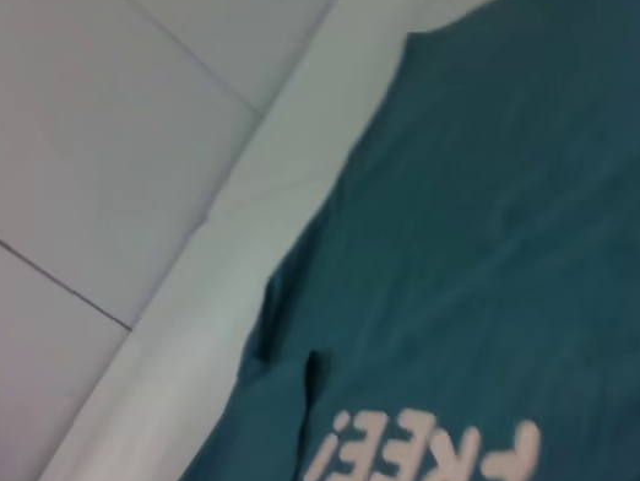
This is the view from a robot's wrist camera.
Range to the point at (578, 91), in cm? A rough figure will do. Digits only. 51
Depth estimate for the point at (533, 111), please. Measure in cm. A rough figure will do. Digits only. 53
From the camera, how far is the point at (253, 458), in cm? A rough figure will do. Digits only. 53
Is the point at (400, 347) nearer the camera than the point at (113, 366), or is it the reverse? point at (400, 347)
